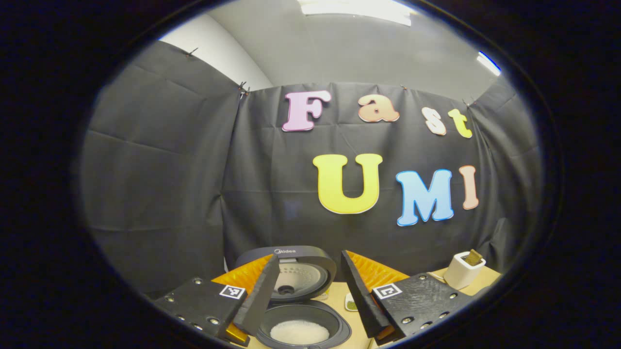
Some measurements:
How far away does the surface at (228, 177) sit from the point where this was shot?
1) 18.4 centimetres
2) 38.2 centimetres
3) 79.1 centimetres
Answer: 3
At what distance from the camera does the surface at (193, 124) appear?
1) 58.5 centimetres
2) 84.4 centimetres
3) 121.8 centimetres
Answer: 1
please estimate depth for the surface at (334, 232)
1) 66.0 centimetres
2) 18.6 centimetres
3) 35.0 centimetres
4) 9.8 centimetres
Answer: 1
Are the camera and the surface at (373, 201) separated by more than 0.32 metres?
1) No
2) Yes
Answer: 2
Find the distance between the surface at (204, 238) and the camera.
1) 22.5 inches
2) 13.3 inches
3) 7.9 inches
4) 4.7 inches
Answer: 1
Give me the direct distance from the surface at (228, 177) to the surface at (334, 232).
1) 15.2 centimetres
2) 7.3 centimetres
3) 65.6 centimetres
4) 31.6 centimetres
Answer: 3
